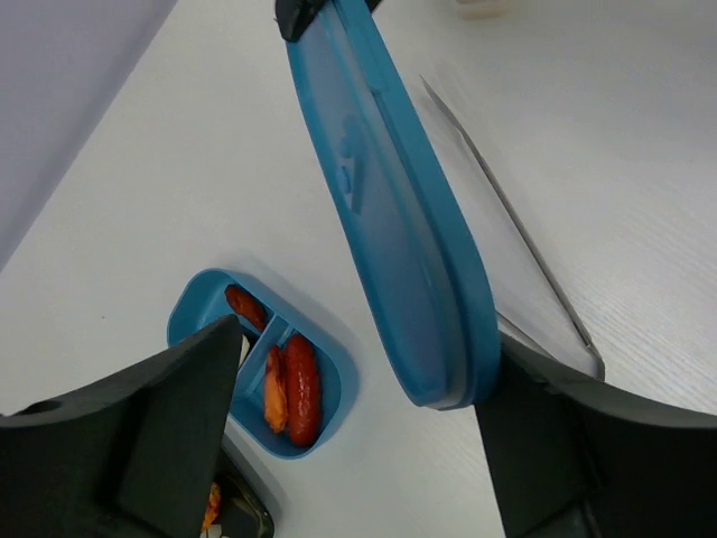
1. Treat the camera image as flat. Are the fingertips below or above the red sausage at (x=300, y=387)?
above
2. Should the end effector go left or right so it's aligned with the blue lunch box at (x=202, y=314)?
left
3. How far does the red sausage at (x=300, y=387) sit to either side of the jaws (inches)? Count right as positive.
-1.9
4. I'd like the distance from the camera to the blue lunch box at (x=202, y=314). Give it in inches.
17.3
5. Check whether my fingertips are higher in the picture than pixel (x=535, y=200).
no
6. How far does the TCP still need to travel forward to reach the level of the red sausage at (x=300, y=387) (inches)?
3.3
